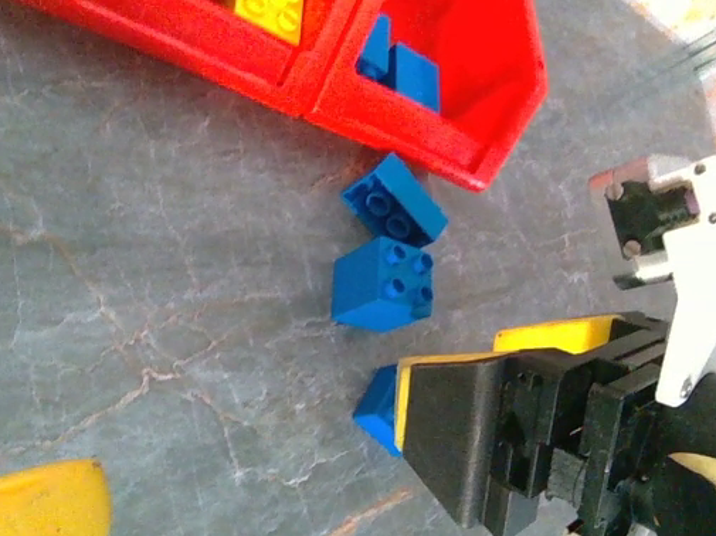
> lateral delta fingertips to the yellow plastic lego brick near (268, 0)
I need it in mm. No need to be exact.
49 millimeters to the left
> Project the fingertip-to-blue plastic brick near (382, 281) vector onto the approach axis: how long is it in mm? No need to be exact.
Approx. 152 millimeters
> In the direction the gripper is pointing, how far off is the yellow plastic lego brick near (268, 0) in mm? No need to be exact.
Approx. 205 millimeters
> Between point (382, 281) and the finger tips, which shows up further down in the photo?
The finger tips
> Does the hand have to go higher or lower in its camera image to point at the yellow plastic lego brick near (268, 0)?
Up
